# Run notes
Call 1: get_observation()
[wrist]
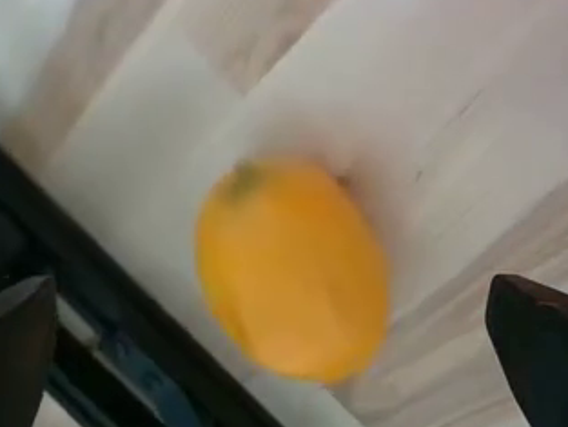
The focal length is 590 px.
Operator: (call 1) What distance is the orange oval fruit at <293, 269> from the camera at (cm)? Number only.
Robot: 17.9
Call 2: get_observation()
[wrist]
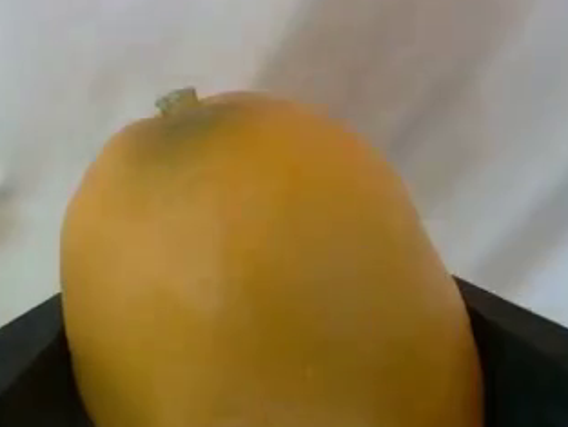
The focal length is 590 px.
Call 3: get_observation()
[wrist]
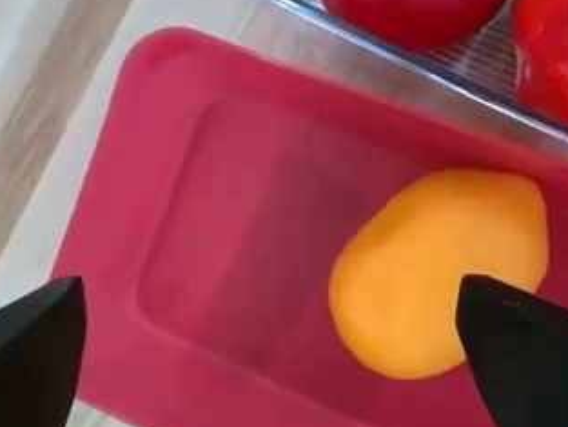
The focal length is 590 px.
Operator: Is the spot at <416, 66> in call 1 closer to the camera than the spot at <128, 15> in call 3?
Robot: Yes
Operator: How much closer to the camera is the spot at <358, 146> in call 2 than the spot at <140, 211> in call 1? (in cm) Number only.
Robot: 16.7
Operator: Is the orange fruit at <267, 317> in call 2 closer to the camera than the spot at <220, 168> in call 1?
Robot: Yes
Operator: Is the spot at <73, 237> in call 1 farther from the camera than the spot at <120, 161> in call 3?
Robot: Yes
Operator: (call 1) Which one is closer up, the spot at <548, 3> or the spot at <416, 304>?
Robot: spot at <548, 3>
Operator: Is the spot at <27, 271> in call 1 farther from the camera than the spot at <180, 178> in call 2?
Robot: Yes
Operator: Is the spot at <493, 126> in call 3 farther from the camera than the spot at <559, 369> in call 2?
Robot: Yes
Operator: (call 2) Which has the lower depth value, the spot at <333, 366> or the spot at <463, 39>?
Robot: spot at <333, 366>
